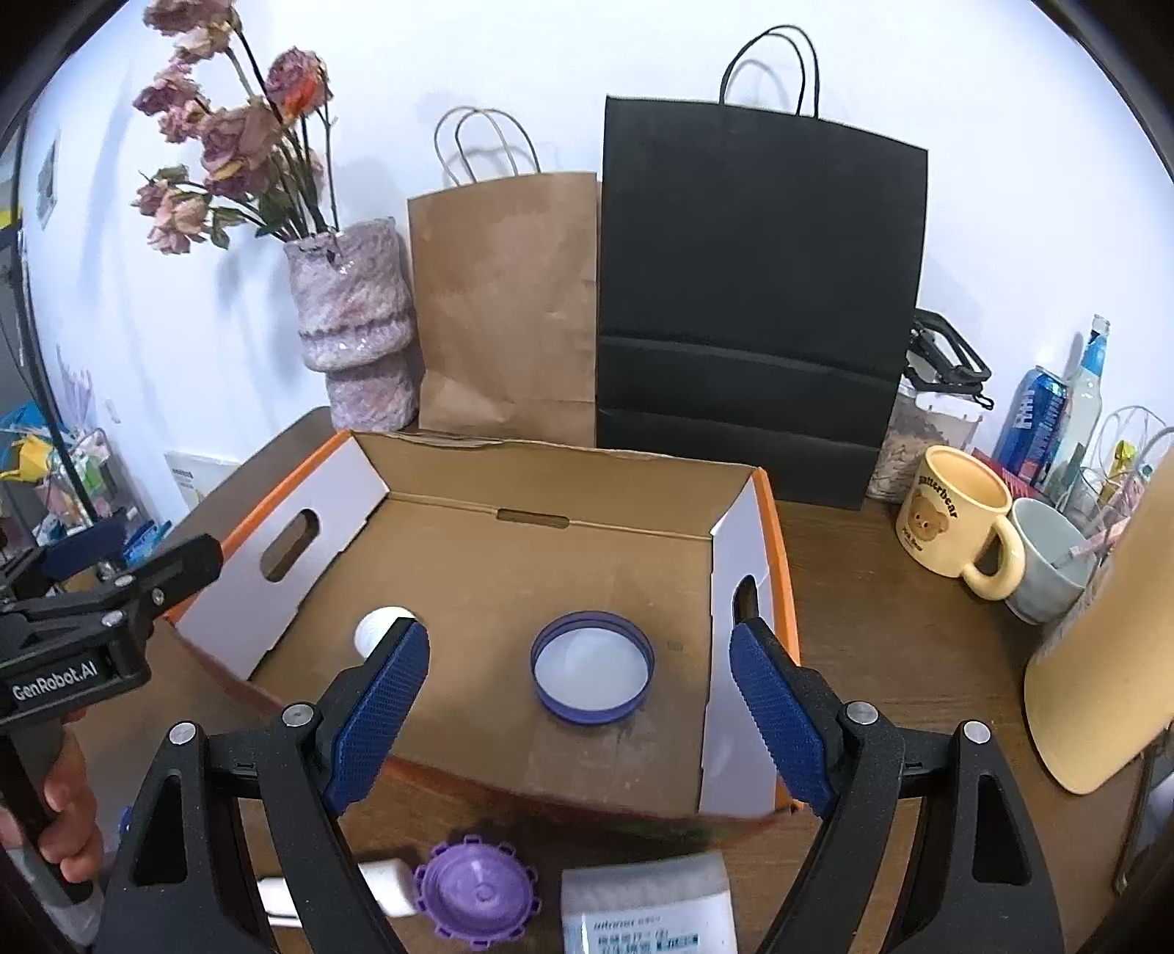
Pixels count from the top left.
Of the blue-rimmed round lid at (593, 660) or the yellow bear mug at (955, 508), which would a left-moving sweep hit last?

the blue-rimmed round lid

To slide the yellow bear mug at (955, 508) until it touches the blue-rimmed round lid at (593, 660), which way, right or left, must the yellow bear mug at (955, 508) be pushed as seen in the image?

left

